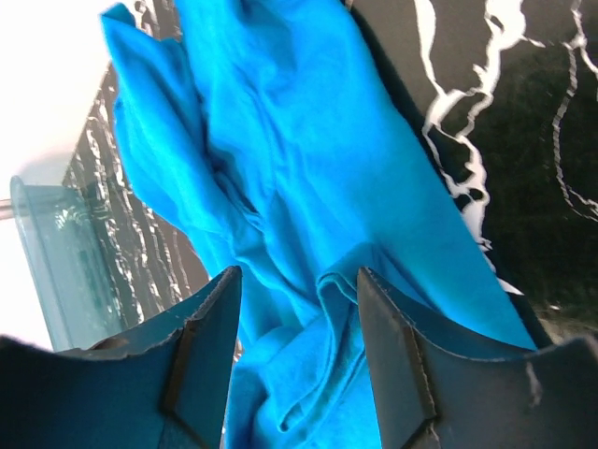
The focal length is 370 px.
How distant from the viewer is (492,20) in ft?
0.397

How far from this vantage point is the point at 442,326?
85 millimetres

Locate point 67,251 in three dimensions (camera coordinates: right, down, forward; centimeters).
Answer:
(-38.8, 3.7, 59.8)

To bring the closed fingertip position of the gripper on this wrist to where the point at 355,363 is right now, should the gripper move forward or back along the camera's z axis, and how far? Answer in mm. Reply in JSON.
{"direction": "forward", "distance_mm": 39}

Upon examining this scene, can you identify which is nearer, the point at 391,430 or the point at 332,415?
the point at 391,430

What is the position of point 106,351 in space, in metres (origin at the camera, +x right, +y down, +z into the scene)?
(-0.036, 0.023, 0.067)

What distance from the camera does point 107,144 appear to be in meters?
0.432

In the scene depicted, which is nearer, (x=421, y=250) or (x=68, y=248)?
(x=421, y=250)

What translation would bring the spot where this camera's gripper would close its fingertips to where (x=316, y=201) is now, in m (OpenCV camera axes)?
(0.009, -0.033, 0.039)

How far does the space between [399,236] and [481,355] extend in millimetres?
97

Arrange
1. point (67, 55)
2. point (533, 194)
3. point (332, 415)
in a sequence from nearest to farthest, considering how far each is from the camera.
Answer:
point (533, 194), point (332, 415), point (67, 55)

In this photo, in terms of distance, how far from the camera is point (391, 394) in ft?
0.310

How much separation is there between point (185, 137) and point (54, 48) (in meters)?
0.219

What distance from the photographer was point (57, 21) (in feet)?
0.989

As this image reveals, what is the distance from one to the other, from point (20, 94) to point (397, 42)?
16.27 inches

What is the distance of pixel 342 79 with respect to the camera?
0.525 feet

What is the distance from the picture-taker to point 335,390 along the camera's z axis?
19.7cm

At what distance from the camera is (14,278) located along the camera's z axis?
0.660 meters

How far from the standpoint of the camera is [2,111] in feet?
1.307

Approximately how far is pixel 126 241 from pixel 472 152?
17.37 inches

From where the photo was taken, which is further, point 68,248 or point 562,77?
point 68,248

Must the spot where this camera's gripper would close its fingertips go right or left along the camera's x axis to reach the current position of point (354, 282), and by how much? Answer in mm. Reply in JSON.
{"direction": "right", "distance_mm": 24}

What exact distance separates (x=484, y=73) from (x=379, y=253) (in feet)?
0.269

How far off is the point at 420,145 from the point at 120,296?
53.4cm

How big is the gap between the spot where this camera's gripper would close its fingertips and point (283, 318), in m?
0.084

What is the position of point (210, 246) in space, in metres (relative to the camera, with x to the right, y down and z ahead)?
(-0.063, 0.012, 0.249)

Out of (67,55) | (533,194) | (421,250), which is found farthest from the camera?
(67,55)
